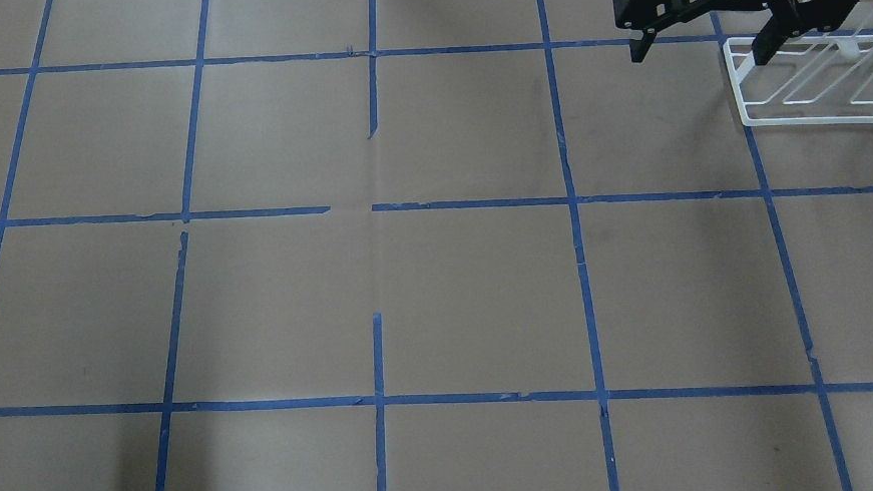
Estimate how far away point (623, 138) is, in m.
0.906
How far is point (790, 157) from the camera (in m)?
0.880
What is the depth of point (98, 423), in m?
0.795
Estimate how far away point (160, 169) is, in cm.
92.3
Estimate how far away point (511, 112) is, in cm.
93.1
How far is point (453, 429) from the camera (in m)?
0.771
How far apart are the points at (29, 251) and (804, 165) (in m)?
0.978
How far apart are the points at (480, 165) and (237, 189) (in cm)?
31.6
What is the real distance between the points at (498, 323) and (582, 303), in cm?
10.3
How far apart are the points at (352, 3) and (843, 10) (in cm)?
67.3
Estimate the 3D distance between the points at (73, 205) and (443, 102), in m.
0.505
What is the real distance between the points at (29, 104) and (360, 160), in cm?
47.7
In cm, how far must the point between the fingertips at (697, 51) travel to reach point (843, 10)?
9.6
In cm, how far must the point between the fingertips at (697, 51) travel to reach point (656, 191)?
36.1
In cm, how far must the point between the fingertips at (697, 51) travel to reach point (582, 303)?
36.2
